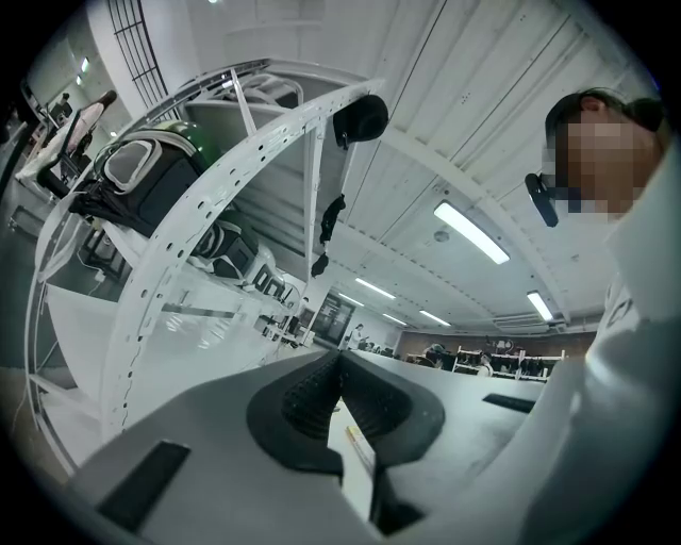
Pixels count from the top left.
Prompt: Which is at a greater distance from the camera, the point at (398, 216) or the point at (332, 252)?
Response: the point at (332, 252)

Prompt: What's the distance from my viewpoint to the point at (428, 281) in meters?
Response: approximately 3.25 meters

Prompt: Hey, which is nearer the camera, the point at (252, 258) or the point at (471, 271)?
Response: the point at (252, 258)

Prompt: Tell me the distance between the camera and the point at (301, 249). (Unit: meters)
Response: approximately 1.11 meters

